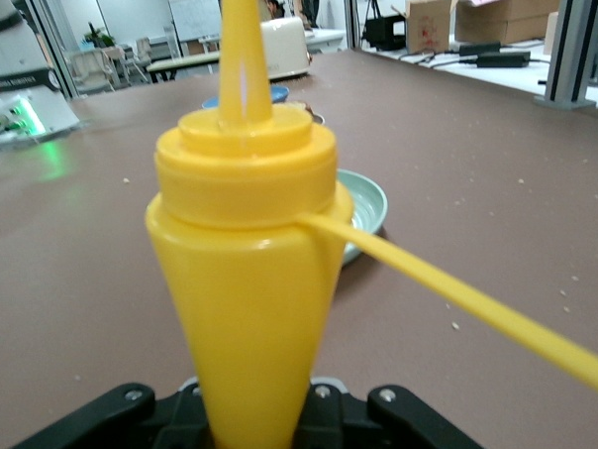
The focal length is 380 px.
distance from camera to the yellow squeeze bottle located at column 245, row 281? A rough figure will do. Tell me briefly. It's 64 millimeters away.
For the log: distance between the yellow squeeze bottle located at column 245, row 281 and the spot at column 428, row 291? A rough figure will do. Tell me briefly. About 229 millimeters, straight-line.
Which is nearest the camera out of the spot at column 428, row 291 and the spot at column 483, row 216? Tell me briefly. Closer: the spot at column 428, row 291
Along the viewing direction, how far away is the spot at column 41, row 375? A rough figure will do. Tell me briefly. Depth: 250 millimeters.
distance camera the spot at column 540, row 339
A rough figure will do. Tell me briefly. 55 millimeters from the camera.
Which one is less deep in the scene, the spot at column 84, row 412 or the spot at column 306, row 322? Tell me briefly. Looks like the spot at column 306, row 322.
